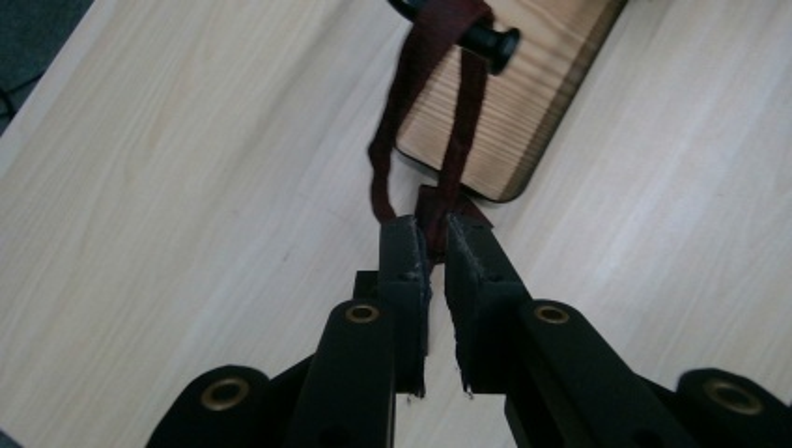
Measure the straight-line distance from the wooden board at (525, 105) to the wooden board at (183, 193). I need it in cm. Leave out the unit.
26
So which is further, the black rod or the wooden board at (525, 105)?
wooden board
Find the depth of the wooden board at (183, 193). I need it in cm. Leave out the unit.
31
